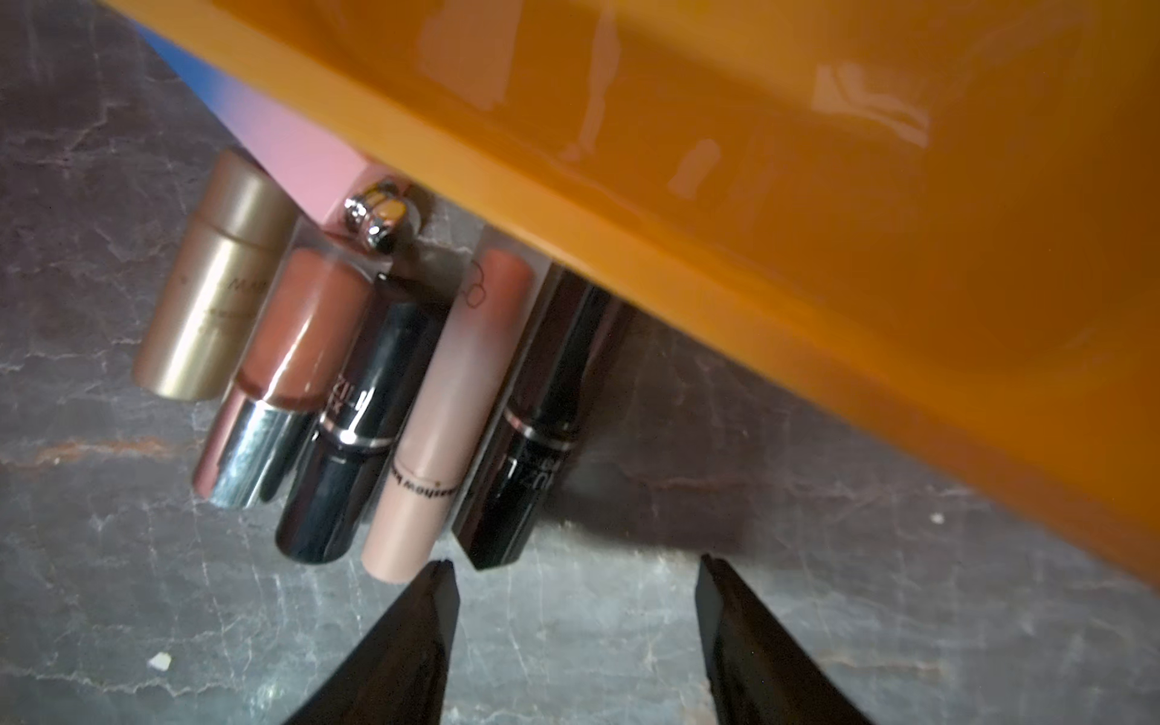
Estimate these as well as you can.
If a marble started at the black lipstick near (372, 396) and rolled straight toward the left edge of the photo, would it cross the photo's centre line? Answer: no
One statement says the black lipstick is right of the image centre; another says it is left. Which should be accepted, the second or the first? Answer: the second
